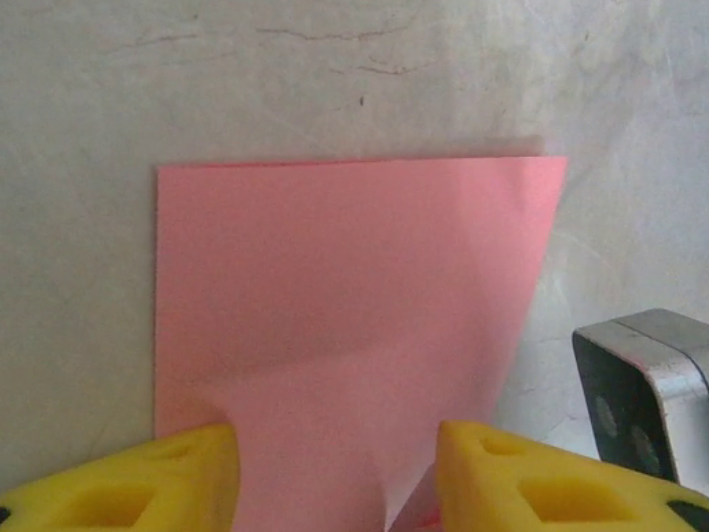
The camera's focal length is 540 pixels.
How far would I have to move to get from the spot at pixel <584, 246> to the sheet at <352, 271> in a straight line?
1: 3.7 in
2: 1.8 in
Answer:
1: 3.7 in
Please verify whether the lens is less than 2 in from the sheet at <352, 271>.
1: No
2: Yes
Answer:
1: No
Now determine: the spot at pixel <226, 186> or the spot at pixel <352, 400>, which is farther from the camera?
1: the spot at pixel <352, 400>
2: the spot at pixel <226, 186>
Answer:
1: the spot at pixel <352, 400>
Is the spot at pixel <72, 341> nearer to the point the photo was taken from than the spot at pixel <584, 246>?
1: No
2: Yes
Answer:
2: Yes
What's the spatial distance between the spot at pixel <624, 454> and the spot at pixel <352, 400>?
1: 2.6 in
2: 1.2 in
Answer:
1: 2.6 in
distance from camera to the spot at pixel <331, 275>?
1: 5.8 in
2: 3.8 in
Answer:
2: 3.8 in
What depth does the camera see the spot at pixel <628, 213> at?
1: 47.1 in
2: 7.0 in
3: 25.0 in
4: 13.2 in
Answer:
2: 7.0 in
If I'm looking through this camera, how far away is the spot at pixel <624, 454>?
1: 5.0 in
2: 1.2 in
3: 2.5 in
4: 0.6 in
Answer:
1: 5.0 in
